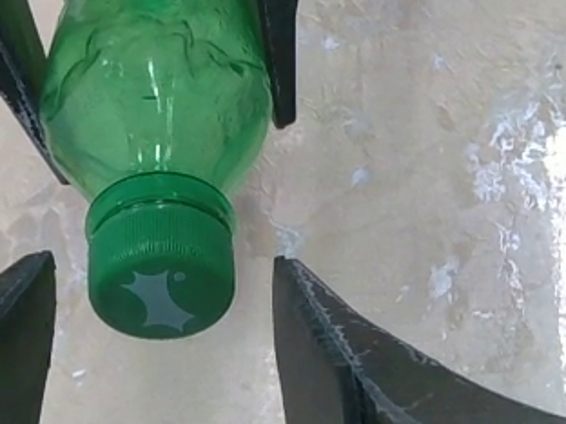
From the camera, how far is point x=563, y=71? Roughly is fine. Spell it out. three hundred thirty-nine millimetres
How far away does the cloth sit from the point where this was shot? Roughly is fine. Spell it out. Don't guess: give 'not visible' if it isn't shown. not visible
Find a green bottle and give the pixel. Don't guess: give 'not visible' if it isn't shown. x=155, y=67
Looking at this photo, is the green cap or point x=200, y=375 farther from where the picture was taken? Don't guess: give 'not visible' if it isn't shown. point x=200, y=375
